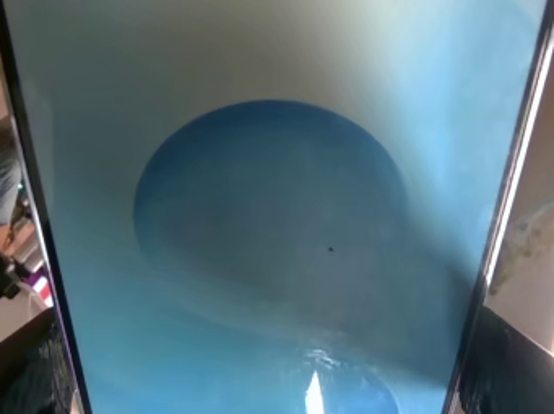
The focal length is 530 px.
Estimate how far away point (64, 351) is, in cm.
8.5
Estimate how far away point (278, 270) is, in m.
0.083
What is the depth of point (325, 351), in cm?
9.1
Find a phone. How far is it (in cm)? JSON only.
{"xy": [275, 39], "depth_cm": 6.8}
